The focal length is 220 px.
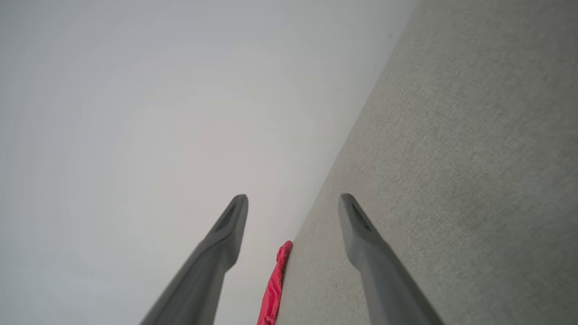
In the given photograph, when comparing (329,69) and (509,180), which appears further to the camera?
(329,69)

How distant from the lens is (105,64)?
0.50m

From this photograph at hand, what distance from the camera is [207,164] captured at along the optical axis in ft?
2.08

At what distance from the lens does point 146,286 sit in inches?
36.27

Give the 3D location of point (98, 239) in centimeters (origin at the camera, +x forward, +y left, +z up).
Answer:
(78.8, 68.5, -28.6)

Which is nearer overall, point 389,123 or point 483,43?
point 483,43

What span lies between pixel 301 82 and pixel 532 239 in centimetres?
47.4

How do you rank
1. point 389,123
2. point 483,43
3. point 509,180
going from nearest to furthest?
point 509,180, point 483,43, point 389,123

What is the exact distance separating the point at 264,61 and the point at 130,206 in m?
0.62

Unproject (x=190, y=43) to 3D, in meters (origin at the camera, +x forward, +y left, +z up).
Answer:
(0.484, 0.212, 0.259)

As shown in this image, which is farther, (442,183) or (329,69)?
(329,69)

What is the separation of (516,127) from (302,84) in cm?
43.2

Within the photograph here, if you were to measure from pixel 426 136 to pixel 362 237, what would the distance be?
0.17 meters

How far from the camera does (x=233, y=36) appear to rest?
47.8cm

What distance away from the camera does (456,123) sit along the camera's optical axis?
0.600 ft

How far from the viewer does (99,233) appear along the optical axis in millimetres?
770

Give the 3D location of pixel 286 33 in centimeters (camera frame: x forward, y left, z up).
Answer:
(47.3, 0.1, 27.3)

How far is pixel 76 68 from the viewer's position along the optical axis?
50.5 cm

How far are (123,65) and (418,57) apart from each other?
1.949 ft

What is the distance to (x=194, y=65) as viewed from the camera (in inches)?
19.94

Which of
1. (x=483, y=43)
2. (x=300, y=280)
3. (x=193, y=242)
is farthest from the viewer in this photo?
(x=193, y=242)

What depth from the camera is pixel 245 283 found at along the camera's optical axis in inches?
34.90

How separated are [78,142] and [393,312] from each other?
0.82 m
